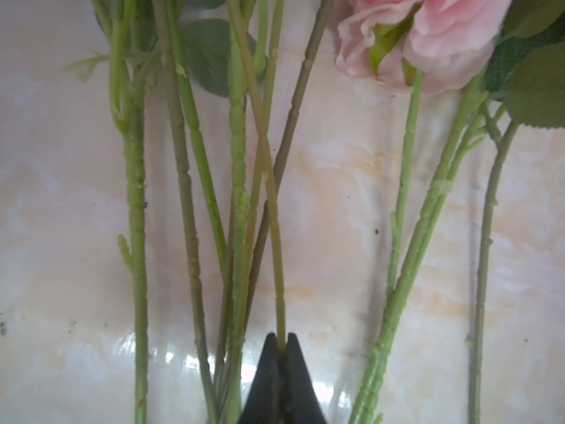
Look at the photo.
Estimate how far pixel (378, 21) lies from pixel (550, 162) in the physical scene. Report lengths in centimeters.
14.1 centimeters
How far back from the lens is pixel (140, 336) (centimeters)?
Depth: 10.7 centimeters.
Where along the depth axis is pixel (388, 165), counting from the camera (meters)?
I'd say 0.127 meters.
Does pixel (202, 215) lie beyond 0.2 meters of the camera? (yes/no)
No.
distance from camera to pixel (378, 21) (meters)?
Close to 0.093 meters.
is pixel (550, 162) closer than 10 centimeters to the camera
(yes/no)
No.
